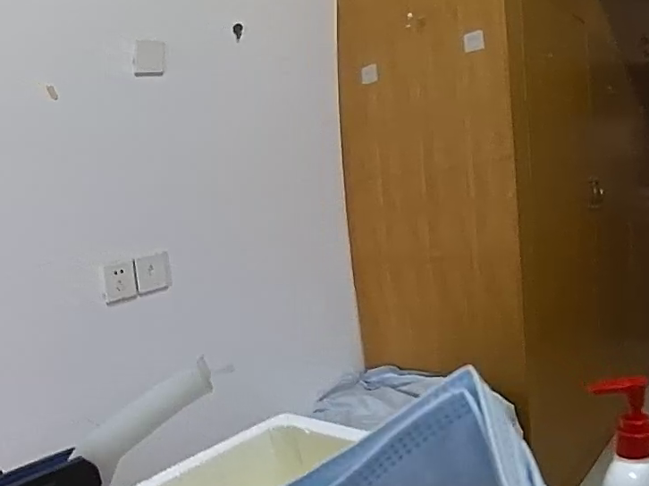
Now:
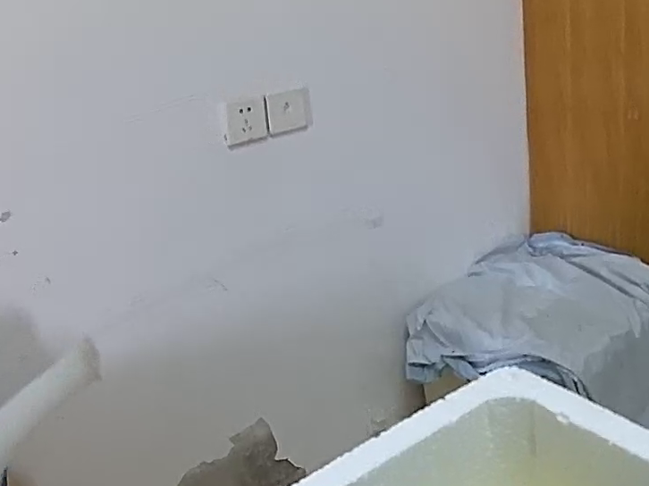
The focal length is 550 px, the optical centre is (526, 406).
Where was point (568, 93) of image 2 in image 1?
[383, 242]
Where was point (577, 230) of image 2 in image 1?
[403, 362]
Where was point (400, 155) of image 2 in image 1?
[245, 310]
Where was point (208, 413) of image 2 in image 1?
out of view
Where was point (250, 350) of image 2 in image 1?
[134, 485]
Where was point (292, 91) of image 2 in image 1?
[155, 255]
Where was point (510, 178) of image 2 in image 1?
[342, 323]
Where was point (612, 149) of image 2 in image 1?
[424, 287]
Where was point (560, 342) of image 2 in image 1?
hidden
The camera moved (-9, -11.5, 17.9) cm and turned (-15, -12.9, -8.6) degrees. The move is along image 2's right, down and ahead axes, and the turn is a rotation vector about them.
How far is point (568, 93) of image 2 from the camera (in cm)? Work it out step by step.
Match in image 1: (383, 242)
Lens distortion: too large to triangulate
Depth ≈ 125.0 cm
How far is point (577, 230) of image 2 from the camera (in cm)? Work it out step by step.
Match in image 1: (403, 362)
Lens distortion: too large to triangulate
Depth ≈ 146.5 cm
